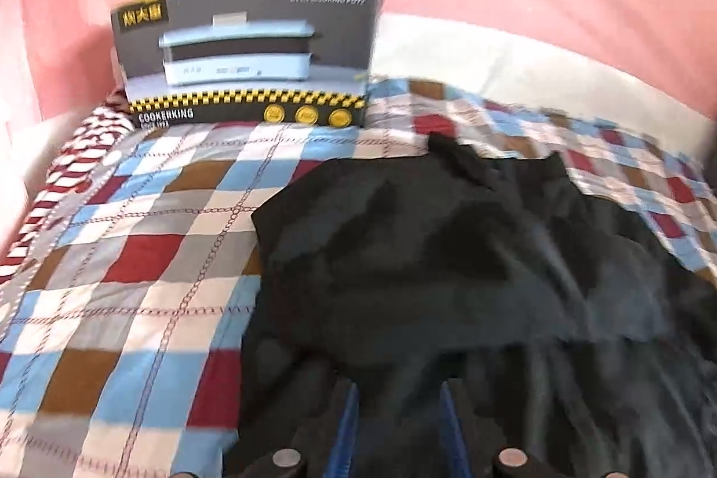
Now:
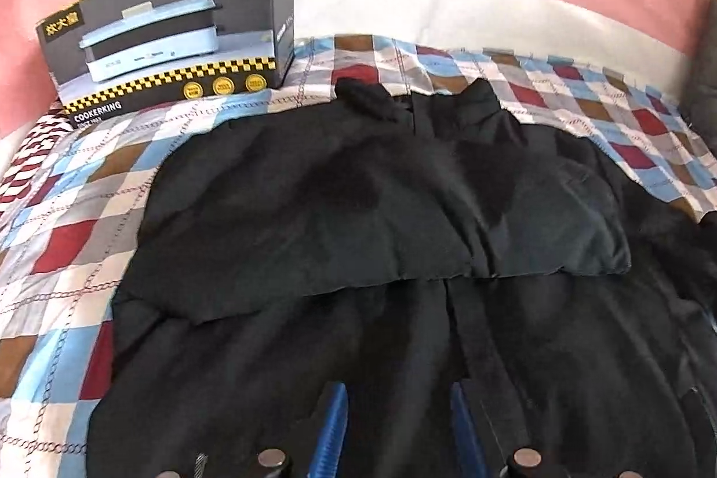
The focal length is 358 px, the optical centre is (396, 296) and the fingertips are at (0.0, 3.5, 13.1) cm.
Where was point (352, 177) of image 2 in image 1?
[470, 244]
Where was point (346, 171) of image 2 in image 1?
[464, 237]
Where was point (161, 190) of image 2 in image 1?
[288, 229]
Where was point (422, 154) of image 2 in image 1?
[523, 227]
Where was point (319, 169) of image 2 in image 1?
[439, 232]
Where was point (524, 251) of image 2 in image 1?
[605, 323]
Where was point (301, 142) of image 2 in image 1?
[416, 201]
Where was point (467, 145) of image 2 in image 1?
[556, 221]
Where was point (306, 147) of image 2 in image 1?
[422, 207]
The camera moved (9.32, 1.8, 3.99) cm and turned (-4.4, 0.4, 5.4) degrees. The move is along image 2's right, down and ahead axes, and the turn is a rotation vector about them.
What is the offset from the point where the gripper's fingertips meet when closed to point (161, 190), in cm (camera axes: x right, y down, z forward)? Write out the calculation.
In image 1: (288, 229)
Lens distortion: too large to triangulate
Estimated depth ≈ 23.7 cm
Right of the camera ≈ -19.3 cm
Down from the camera ≈ -8.7 cm
Offset = (right, down, depth) - fingertips = (-19.3, -8.7, 23.7) - (0.0, 3.5, 13.1) = (-19.3, -12.2, 10.6) cm
Is that point where the fingertips would close? no
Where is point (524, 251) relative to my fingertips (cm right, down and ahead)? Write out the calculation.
In image 1: (605, 323)
Lens distortion: too large to triangulate
Estimated depth ≈ 24.3 cm
Right of the camera ≈ 9.1 cm
Down from the camera ≈ -3.3 cm
Offset = (right, down, depth) - fingertips = (9.1, -3.3, 24.3) - (0.0, 3.5, 13.1) = (9.1, -6.8, 11.2) cm
Is that point where the fingertips would close? no
